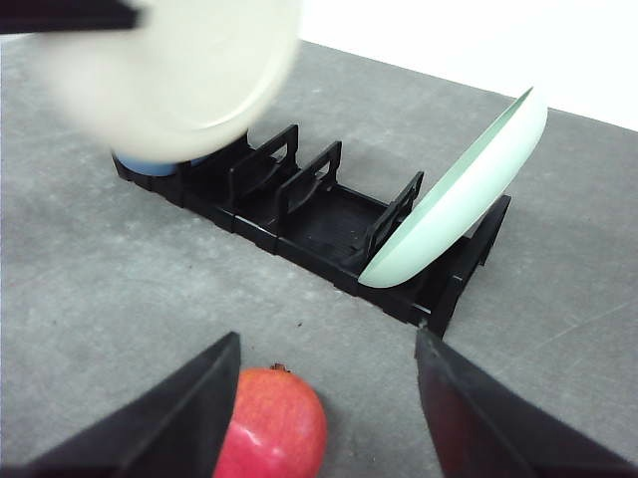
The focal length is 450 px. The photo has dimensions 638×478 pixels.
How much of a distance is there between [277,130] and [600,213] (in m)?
0.398

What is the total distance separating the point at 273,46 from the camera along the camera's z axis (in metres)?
0.347

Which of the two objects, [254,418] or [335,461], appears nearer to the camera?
[254,418]

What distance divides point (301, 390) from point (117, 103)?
0.697 ft

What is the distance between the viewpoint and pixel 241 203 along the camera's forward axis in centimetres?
45.6

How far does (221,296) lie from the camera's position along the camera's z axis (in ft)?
1.316

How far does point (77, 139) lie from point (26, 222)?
15.3cm

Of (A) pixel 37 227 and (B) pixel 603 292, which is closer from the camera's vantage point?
(B) pixel 603 292

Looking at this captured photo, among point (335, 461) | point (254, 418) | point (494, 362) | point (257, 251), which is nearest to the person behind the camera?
point (254, 418)

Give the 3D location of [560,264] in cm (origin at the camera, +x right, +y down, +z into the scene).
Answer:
(22.8, 2.6, 44.3)

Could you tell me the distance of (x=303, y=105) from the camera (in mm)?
655

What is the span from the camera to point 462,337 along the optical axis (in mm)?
379

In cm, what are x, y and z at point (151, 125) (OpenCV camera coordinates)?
(-12.0, -7.6, 30.7)

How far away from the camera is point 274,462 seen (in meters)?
0.245

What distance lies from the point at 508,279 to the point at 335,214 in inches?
7.18

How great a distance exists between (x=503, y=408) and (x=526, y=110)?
239 mm

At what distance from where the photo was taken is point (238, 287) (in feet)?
1.343

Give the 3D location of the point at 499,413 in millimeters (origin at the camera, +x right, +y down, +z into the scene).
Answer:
(31, 32, 82)

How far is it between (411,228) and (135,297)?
0.841 ft

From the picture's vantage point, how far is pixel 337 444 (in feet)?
1.027

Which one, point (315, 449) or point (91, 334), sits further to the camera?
point (91, 334)

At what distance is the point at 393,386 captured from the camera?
34.5cm

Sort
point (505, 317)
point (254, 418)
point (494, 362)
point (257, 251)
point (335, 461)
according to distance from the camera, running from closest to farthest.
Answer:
point (254, 418) → point (335, 461) → point (494, 362) → point (505, 317) → point (257, 251)
